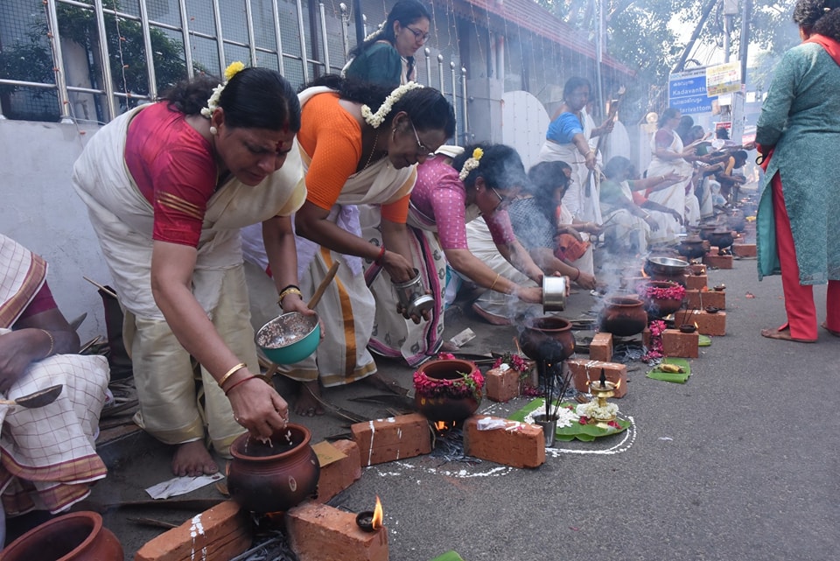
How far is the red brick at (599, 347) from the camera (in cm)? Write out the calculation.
Edge pixels: (601, 332), (601, 361)
Physical span ≈ 21.1 cm
Span in the image = 361 - 332 = 29 px
Focal length ≈ 540 px
Distance = focal length · physical span / span in the image = 540 · 21.1 / 29 = 392.9 cm
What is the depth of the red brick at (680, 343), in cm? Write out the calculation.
Edge pixels: (662, 343), (698, 343)
Physical span ≈ 27.9 cm
Span in the image = 698 - 662 = 36 px
Distance = focal length · physical span / span in the image = 540 · 27.9 / 36 = 418.5 cm
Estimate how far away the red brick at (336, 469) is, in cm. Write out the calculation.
Edge pixels: (326, 442), (326, 503)
Physical span ≈ 27.3 cm
Span in the image = 503 - 442 = 61 px
Distance = focal length · physical span / span in the image = 540 · 27.3 / 61 = 241.7 cm
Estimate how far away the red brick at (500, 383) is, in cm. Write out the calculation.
Edge pixels: (485, 385), (520, 385)
Physical span ≈ 22.3 cm
Span in the image = 520 - 485 = 35 px
Distance = focal length · physical span / span in the image = 540 · 22.3 / 35 = 344.1 cm
